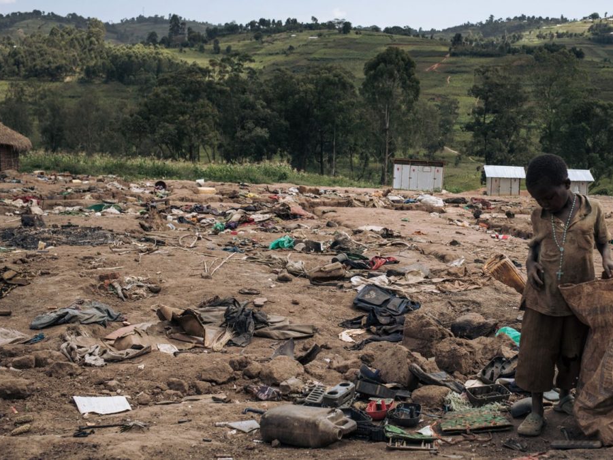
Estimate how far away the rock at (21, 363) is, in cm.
530.5
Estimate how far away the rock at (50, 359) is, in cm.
540.6
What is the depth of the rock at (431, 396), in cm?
478.1
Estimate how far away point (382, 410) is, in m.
4.512
